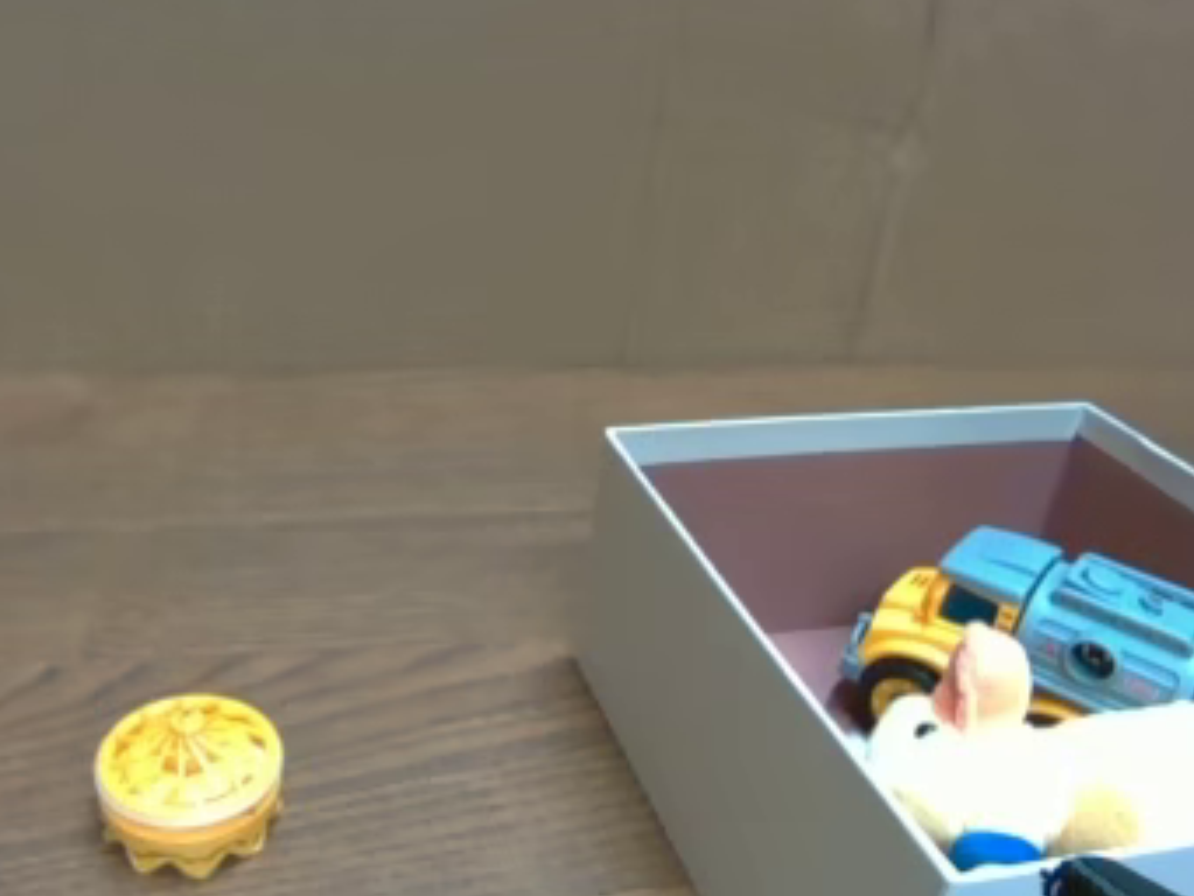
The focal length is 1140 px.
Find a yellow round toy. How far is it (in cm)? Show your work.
Position in the image: (194, 750)
Endpoints: (96, 785), (278, 785)
Size in the image = 278 - 96 = 182 px
True size: about 4.9 cm
Depth = focal length * true size / size in the image = 1140 * 4.9 / 182 = 30.7 cm
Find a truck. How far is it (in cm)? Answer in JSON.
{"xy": [1129, 642], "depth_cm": 32.9}
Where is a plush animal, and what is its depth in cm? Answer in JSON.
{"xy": [1143, 775], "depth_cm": 28.8}
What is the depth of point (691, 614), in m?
0.311
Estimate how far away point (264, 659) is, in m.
0.397
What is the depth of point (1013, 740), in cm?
31.4
